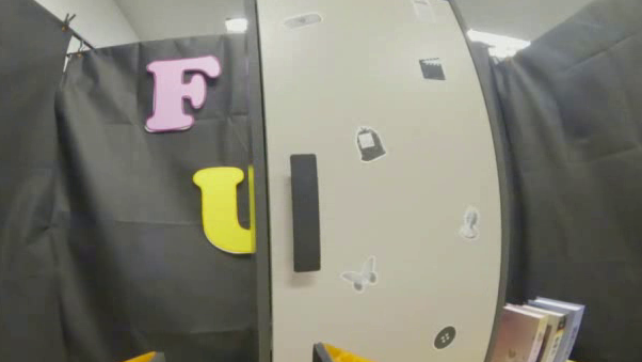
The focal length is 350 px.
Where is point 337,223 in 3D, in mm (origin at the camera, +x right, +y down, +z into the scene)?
(23, 62, 435)

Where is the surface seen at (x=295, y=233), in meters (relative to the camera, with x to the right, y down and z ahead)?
(-0.029, 0.072, 0.408)

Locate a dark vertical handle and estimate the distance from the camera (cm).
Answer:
(305, 213), 41.5 cm

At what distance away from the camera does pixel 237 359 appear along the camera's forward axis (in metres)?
0.886

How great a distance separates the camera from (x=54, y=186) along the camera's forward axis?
852 millimetres

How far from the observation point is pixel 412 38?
50.4 cm

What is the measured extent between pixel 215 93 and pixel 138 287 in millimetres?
811

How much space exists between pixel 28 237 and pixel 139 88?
0.738 metres

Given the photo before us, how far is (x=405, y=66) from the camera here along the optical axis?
49.0cm

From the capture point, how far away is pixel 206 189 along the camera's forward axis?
3.362 feet

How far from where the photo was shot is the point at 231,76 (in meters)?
1.188

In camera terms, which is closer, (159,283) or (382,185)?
(382,185)

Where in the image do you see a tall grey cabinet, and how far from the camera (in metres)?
(383,211), 0.451 metres

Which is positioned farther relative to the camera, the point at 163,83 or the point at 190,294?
the point at 163,83

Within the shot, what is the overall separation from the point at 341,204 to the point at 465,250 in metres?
0.213

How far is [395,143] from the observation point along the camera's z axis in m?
0.467

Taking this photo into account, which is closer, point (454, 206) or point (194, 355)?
point (454, 206)

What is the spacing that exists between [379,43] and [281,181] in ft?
0.957

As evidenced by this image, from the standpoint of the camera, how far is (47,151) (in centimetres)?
85.7
